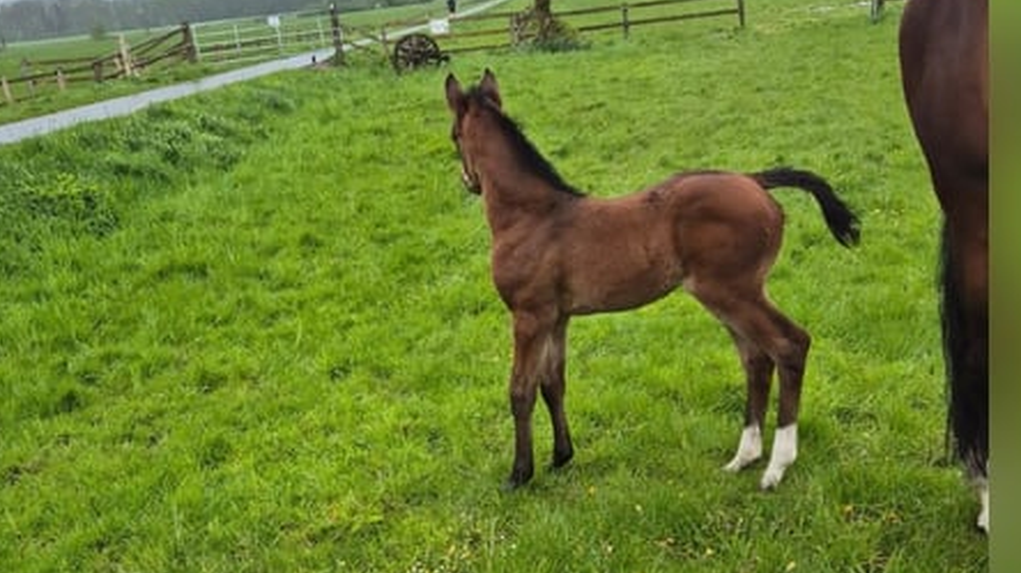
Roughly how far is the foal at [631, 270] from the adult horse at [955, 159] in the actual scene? That's roughly 0.90 m.
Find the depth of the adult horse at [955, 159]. It's about 2.25 m away.
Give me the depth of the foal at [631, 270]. Roughly 2.91 m.
